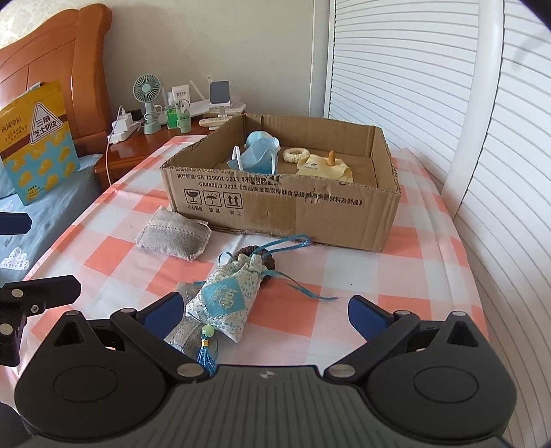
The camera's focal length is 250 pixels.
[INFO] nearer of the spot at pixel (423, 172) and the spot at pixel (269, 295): spot at pixel (269, 295)
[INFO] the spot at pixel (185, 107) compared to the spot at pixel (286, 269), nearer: spot at pixel (286, 269)
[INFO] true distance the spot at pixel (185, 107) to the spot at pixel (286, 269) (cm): 65.8
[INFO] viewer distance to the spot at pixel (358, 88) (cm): 67.5
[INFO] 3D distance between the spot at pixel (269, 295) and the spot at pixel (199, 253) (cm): 8.8
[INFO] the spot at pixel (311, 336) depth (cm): 19.8
